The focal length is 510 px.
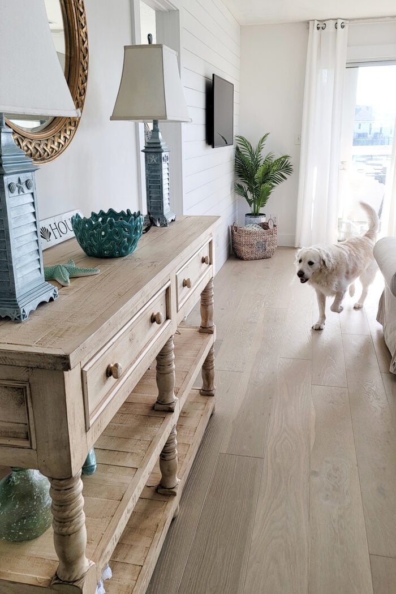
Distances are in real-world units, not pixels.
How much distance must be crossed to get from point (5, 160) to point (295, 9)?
192 inches

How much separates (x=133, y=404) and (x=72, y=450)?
2.58 ft

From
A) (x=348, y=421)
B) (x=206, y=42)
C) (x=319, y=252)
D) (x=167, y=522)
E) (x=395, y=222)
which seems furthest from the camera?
(x=395, y=222)

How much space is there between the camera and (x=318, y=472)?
77.6 inches

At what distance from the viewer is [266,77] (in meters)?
5.73

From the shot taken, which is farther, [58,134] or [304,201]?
[304,201]

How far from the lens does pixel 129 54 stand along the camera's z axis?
5.92 feet

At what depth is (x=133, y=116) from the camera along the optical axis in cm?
180

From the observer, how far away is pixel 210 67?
167 inches

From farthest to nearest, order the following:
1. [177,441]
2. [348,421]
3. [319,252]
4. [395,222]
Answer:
[395,222] > [319,252] > [348,421] > [177,441]

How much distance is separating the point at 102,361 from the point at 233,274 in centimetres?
394

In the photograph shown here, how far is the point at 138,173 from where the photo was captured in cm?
256

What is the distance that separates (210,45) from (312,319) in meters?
2.42

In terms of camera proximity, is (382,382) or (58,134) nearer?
(58,134)

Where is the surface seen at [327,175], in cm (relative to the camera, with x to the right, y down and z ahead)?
(146, -137, 570)

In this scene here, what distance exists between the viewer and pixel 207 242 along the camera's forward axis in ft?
6.70

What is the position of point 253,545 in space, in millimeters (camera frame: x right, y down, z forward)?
(178, 792, 1617)

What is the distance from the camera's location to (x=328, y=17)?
5.23 m

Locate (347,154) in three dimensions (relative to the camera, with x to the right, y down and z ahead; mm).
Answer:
(1711, -1639, 5824)

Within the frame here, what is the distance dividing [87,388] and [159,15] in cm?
298

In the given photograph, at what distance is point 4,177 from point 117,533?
32.0 inches

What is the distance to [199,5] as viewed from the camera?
375 cm

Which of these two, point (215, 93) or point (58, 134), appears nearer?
point (58, 134)
